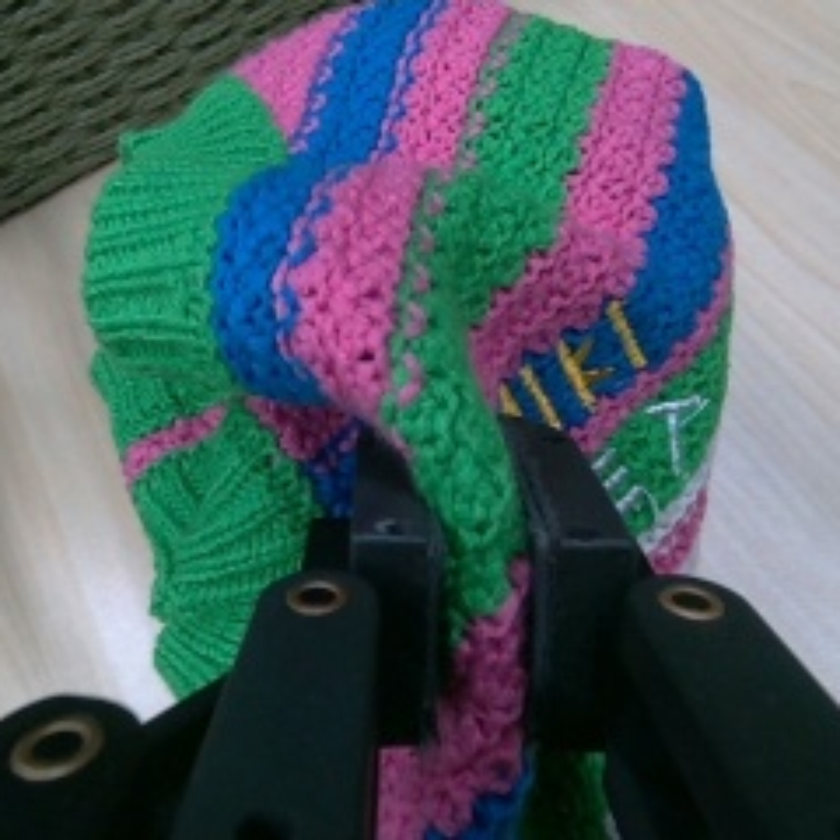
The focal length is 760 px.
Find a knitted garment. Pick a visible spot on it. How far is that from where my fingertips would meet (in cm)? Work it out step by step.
Where the fingertips would meet: at (444, 464), depth ~ 11.2 cm
Knitted garment: at (407, 250), depth ~ 8.6 cm
Forward = object depth - fingertip depth = 8.6 - 11.2 = -2.6 cm
Right of the fingertips ~ -0.6 cm
Down from the fingertips ~ -2.6 cm
Total distance = sqrt(forward**2 + right**2 + down**2) = sqrt((-2.6)**2 + (-0.6)**2 + (-2.6)**2) = 3.7 cm
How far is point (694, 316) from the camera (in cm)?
11.0
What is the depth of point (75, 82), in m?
0.302
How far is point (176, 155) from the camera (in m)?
0.113
